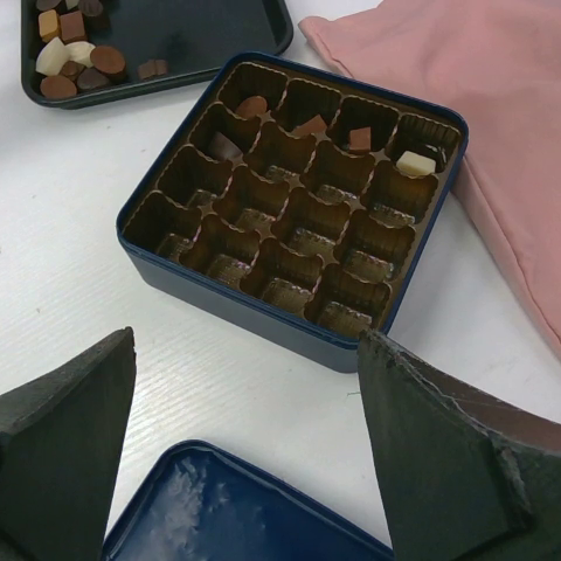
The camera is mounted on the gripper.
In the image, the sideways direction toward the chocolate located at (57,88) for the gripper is left.
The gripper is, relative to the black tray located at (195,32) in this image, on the right.
